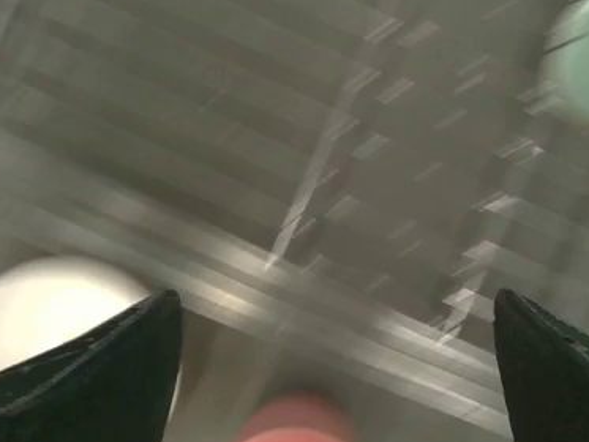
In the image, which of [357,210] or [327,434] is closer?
[327,434]

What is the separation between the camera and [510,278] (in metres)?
0.368

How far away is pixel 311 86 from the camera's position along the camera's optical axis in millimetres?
372

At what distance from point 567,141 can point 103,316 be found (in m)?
0.294

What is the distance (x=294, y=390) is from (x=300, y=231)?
0.097 metres

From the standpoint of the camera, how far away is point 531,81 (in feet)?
1.198

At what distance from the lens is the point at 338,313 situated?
0.373 m

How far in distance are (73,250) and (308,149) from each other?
0.152 m

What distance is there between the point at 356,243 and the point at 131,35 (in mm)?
182

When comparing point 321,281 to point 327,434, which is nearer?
point 327,434

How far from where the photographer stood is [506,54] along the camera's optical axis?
14.39 inches

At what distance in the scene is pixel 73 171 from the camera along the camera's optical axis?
0.379 metres

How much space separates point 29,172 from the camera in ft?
1.249

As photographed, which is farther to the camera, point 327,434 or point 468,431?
point 468,431

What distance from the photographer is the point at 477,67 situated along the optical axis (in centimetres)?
36.7

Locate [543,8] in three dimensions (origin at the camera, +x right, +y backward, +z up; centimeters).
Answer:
(15.3, -36.4, 13.0)

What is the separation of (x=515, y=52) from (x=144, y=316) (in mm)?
315

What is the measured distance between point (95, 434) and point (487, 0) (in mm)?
347

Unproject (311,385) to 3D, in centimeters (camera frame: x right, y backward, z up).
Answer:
(1.1, -37.5, -10.0)

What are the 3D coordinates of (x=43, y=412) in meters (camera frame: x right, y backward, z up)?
(-0.033, -0.084, -0.025)

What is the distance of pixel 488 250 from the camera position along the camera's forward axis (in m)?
0.368
